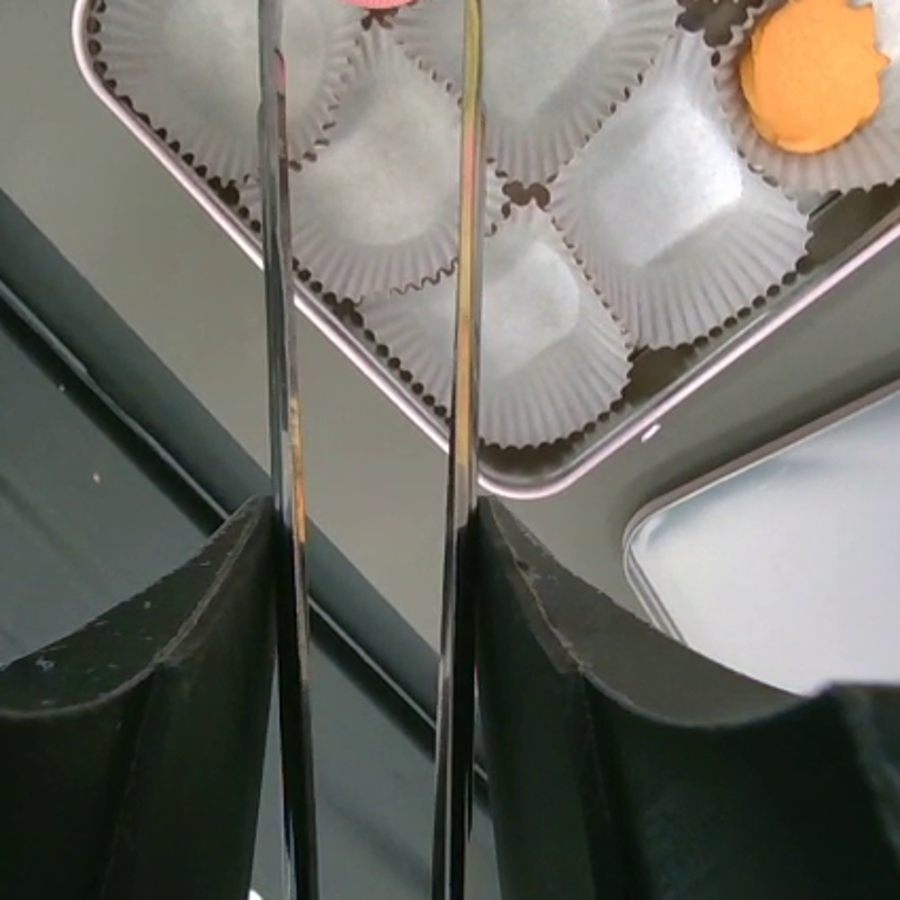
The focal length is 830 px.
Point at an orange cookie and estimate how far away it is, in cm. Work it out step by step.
Location: (814, 64)
Endpoints: (744, 94), (877, 50)
Apparent span = sqrt((877 - 744)^2 + (94 - 50)^2) = 140 px
Actual span: about 3.8 cm
Depth = focal length * actual span / apparent span = 830 * 3.8 / 140 = 22.5 cm
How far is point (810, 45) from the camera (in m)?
0.217
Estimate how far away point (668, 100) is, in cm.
21.9
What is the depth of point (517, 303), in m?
0.248
